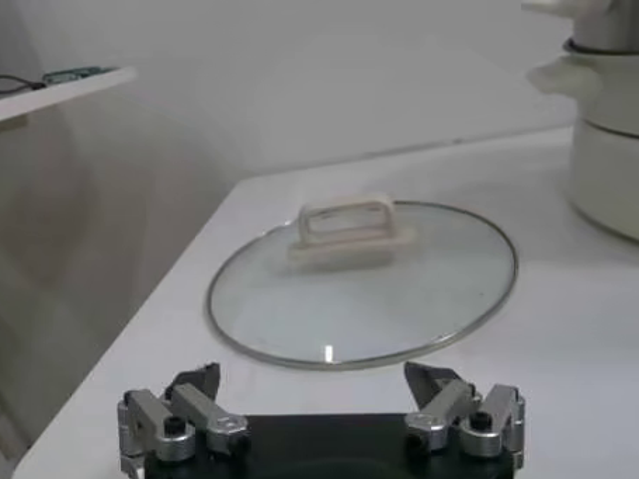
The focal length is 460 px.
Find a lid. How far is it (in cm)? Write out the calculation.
Location: (364, 284)
Opposite edges: (206, 306), (517, 259)
Apparent size = √((517 - 206)² + (306 - 259)²) = 315 px
True size ≈ 27.7 cm
Depth = focal length · true size / apparent size = 460 · 27.7 / 315 = 40.5 cm
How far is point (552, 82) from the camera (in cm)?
38.2
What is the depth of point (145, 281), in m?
0.933
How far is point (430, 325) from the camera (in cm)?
33.8
